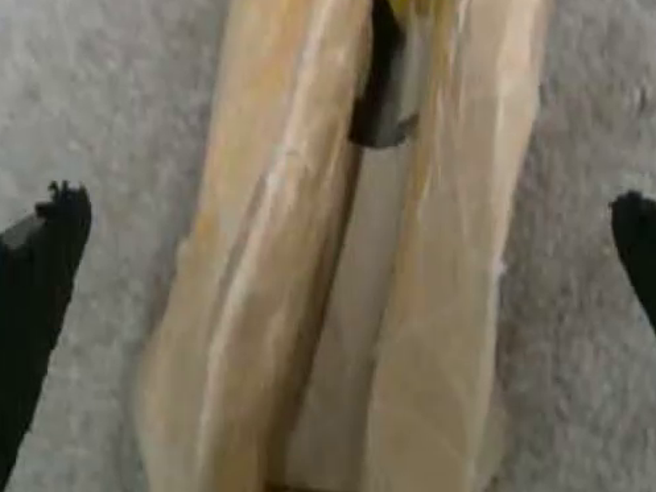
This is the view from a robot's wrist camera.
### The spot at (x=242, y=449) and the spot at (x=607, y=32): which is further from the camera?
spot at (x=607, y=32)

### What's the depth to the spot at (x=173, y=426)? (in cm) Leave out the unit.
12.1

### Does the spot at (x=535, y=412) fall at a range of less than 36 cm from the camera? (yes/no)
yes

